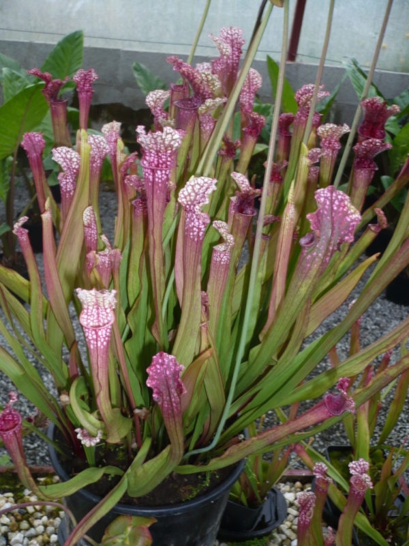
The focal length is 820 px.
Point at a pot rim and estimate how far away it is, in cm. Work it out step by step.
Location: (153, 508)
Endpoints: (58, 476), (228, 489)
Size in the image = sqrt((228 - 58)^2 + (489 - 476)^2) = 170 px
True size ≈ 20.9 cm
Depth = focal length * true size / size in the image = 820 * 20.9 / 170 = 100.8 cm
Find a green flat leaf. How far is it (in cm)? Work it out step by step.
Location: (78, 482)
Endpoints: (44, 494), (118, 468)
Size in the image = sqrt((118 - 44)^2 + (494 - 468)^2) = 78 px
True size ≈ 9.0 cm
Depth = focal length * true size / size in the image = 820 * 9.0 / 78 = 94.6 cm
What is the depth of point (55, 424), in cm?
107.8
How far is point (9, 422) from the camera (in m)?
0.87
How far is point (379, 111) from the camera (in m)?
0.98
